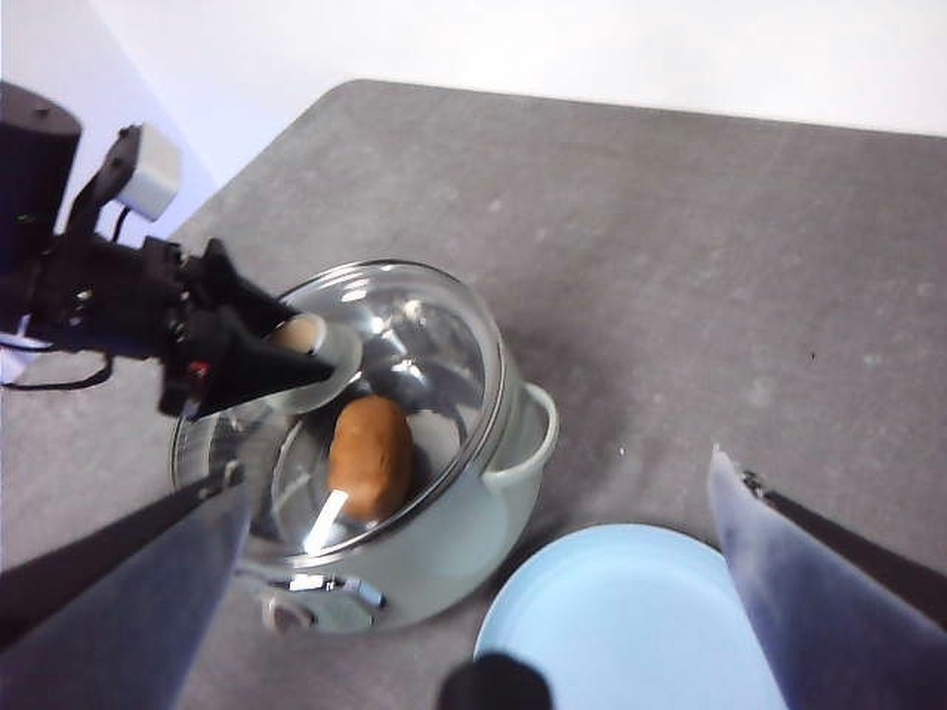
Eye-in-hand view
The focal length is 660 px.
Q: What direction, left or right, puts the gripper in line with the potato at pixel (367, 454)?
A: Left.
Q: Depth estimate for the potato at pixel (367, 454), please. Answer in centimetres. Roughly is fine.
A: Roughly 46 centimeters.
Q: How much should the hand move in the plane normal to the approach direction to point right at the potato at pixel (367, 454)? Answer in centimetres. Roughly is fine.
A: Left: 8 centimeters, then down: 16 centimeters.
